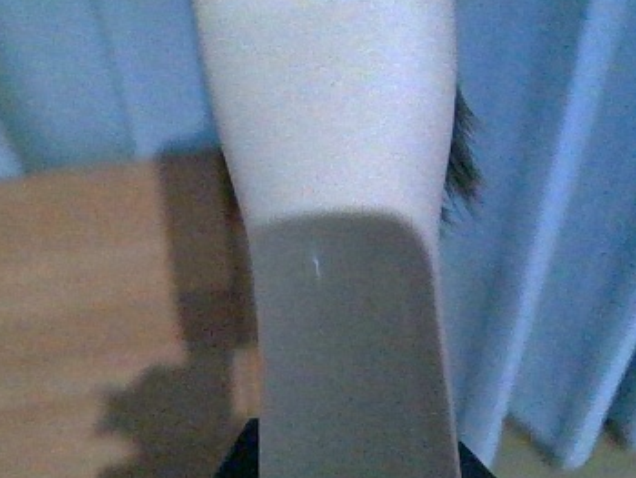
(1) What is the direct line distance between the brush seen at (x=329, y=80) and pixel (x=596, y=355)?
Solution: 66.3cm
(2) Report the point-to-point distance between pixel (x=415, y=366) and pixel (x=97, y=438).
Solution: 34.7cm
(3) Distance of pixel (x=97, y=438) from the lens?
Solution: 38.6cm
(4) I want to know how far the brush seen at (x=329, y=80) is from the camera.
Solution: 9.2cm
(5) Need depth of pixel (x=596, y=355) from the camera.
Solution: 68.8cm
